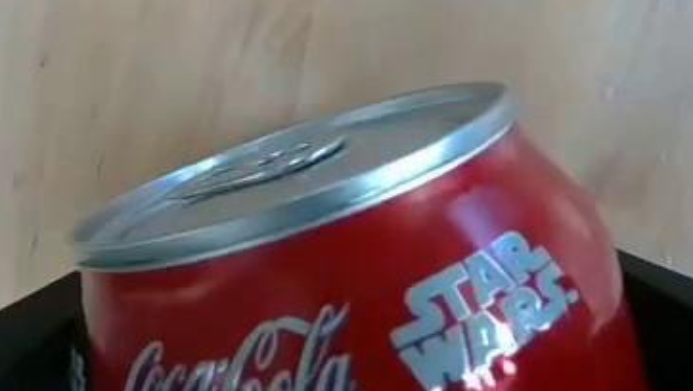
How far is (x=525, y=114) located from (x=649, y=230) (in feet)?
0.100

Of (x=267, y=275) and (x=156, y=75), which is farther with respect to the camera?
(x=156, y=75)

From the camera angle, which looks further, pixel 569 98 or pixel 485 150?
pixel 569 98

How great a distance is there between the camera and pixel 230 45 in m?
0.104

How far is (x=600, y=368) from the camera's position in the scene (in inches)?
2.62

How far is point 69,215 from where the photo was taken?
114mm

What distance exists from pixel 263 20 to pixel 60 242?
2.26 inches

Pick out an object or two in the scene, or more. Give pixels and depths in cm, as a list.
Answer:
- cylinder wall (121,384): 6.7 cm
- red Coca-Cola can (358,307): 6.0 cm

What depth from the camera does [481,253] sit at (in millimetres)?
63

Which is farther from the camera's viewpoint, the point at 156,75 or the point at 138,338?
the point at 156,75

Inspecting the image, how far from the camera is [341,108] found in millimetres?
106

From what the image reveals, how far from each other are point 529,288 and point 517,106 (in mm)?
48

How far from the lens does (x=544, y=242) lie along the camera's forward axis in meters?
0.067

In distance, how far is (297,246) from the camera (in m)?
0.062

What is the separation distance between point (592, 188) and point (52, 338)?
87mm

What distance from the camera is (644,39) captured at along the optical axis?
10.0 centimetres

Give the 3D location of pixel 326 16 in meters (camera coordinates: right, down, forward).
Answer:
(-0.003, -0.030, 0.102)

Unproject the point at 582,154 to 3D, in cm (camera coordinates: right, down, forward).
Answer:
(4.0, -0.7, 10.6)
